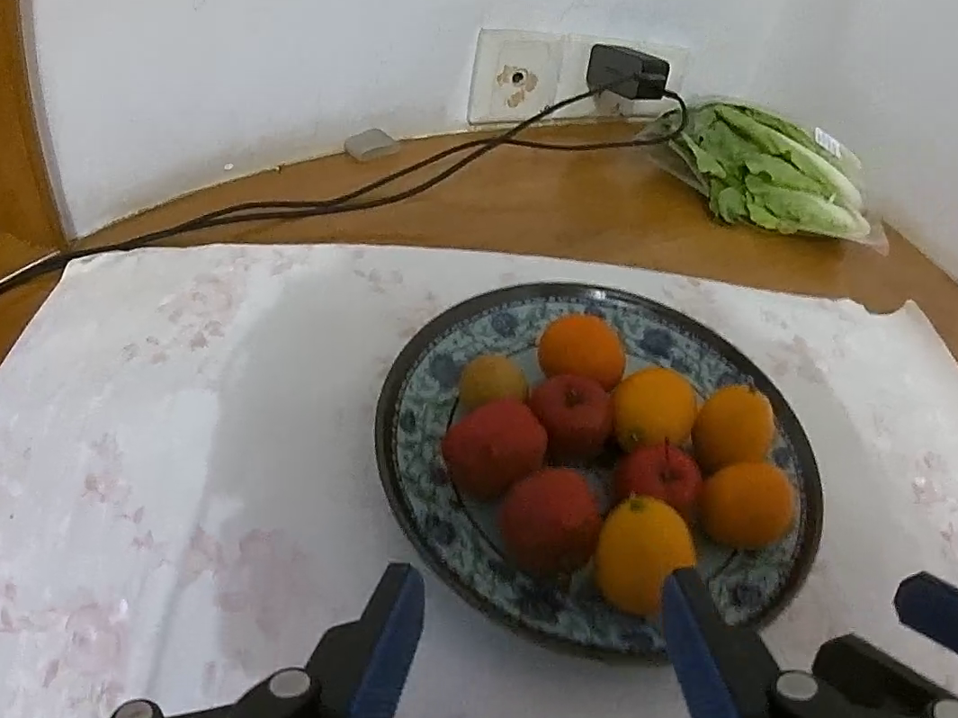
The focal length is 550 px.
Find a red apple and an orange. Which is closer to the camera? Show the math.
Red apple: pixel (568, 403), depth: about 18.8 cm
Orange: pixel (643, 545), depth: about 15.3 cm
Comparison: 15.3 < 18.8
Closer to the camera: orange
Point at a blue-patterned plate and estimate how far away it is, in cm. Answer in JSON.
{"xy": [453, 529], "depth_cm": 17.4}
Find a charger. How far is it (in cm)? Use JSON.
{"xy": [633, 75], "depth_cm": 38.4}
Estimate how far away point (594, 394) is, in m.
0.192
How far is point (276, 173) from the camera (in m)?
0.333
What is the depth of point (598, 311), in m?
0.255
